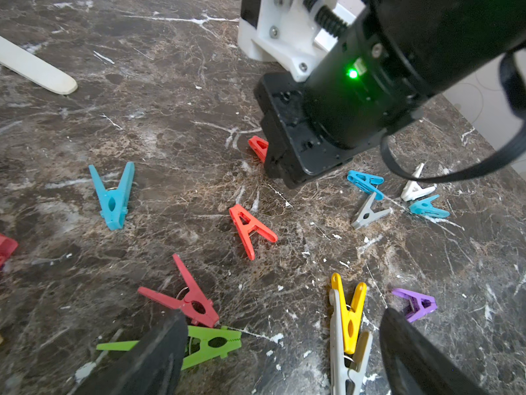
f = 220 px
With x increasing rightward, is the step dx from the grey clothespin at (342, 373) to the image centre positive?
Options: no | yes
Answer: no
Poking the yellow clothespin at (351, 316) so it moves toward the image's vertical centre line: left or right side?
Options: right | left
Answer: right
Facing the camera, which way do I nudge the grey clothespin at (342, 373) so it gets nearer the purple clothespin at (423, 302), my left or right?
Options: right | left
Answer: left
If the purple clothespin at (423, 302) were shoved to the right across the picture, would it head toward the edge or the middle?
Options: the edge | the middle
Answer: the edge
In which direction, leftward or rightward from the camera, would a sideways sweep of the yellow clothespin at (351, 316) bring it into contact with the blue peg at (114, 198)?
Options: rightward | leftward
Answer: leftward
